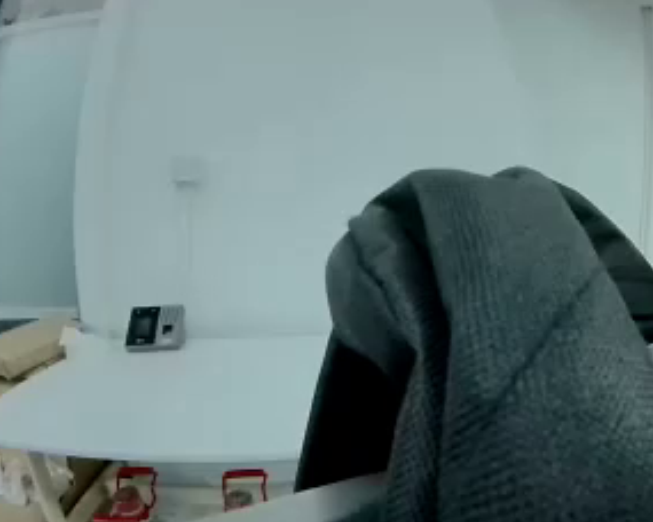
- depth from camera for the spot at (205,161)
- 1139 mm
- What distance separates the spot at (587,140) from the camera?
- 1180 mm
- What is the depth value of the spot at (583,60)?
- 1143 mm
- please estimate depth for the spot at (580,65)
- 1146 mm
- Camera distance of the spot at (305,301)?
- 1179 mm
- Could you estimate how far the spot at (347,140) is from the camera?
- 1148 mm
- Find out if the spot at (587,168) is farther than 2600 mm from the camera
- nope
